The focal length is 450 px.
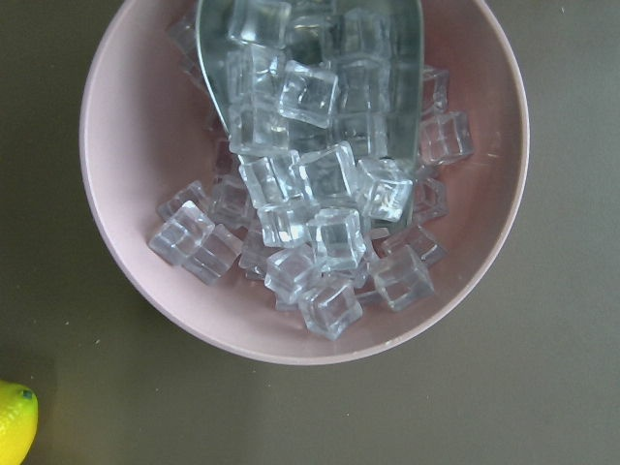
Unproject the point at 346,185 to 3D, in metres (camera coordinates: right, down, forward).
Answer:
(0.016, -0.021, 0.203)

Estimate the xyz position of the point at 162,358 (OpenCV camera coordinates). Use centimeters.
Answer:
(-10.2, 8.8, 30.7)

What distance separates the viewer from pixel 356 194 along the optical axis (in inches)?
8.05

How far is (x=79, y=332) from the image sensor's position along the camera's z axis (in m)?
0.308

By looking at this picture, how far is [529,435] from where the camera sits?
0.300 metres

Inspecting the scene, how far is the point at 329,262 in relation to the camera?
213 mm

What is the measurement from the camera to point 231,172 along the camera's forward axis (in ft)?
0.856

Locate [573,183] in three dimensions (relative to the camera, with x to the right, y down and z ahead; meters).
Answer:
(0.169, -0.031, 0.289)

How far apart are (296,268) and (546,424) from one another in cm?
21.5

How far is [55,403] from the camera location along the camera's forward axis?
1.019 ft

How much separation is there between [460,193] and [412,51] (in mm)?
87

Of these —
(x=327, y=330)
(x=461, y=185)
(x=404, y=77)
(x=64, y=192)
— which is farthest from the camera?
(x=64, y=192)

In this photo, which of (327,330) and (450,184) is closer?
(327,330)

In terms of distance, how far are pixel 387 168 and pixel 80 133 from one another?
14.0 cm

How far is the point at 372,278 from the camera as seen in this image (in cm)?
22.8

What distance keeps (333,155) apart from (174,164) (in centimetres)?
10.8

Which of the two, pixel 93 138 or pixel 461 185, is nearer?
pixel 93 138

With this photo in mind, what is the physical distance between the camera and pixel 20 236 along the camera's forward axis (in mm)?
306

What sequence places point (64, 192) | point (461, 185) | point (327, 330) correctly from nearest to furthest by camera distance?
1. point (327, 330)
2. point (461, 185)
3. point (64, 192)

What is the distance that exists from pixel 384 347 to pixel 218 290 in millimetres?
97

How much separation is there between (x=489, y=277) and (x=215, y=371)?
19.4cm

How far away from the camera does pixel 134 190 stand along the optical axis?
0.764 feet

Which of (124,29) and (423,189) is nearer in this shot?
(124,29)
